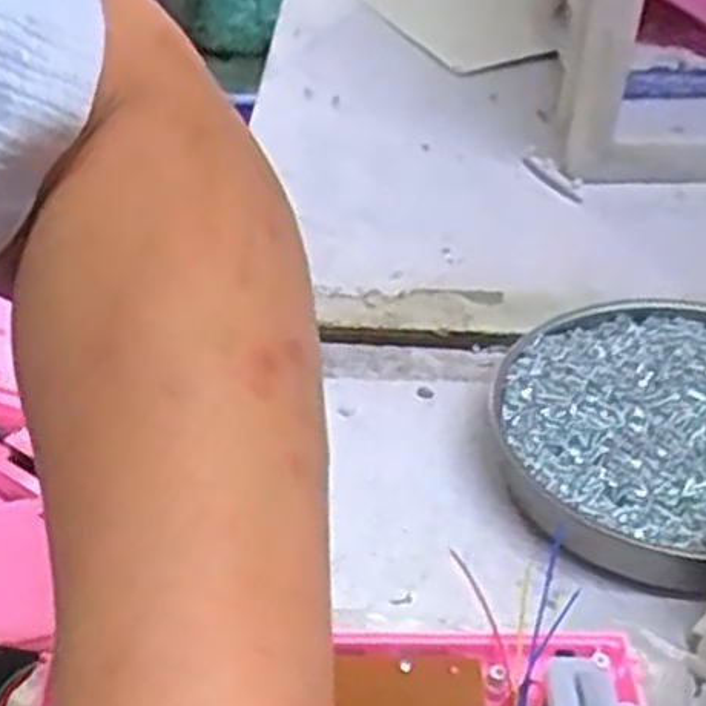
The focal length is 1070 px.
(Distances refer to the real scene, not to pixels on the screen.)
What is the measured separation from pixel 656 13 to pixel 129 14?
40.3cm

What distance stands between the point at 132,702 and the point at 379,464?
227 mm

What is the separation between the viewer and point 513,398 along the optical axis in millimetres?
412

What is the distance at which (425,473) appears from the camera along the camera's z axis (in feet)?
1.334

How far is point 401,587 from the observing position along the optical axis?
0.362 meters

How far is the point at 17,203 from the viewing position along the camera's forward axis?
26.7cm

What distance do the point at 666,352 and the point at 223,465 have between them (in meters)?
0.259

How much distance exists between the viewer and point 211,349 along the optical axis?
0.238m

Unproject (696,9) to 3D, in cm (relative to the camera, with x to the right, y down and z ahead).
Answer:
(17.9, -17.7, 61.0)

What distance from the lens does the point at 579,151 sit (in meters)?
0.594

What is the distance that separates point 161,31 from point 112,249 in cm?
6.9

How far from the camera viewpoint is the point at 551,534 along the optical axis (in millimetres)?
379

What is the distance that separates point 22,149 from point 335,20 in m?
0.537

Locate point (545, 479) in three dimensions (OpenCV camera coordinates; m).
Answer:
(0.068, 0.046, 0.385)

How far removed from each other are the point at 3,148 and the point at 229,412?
8.3cm

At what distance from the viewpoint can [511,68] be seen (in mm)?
658

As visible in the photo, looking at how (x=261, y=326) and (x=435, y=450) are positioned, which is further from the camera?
(x=435, y=450)

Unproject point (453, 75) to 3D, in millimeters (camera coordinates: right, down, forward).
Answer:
(58, -162, 672)

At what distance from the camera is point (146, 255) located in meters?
0.252
